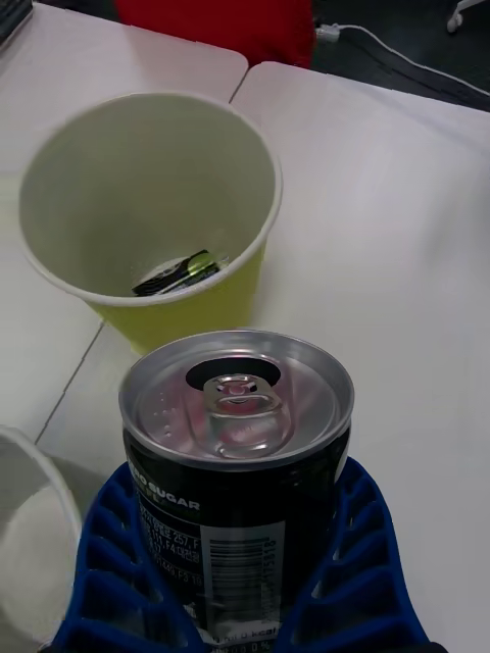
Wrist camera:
which of the green bin at <184, 306> and the point at <20, 472> does the camera see from farther away
Answer: The point at <20, 472>
What depth does the camera see the point at <127, 233> at (inches)?
Answer: 17.7in
How much extra distance from the camera does the point at <346, 98> have compared with the point at <431, 408> (inches)?
Answer: 7.6in
Tell me the distance between the green bin at <184, 306> and the point at <397, 535>. [inches]
Answer: 12.9in
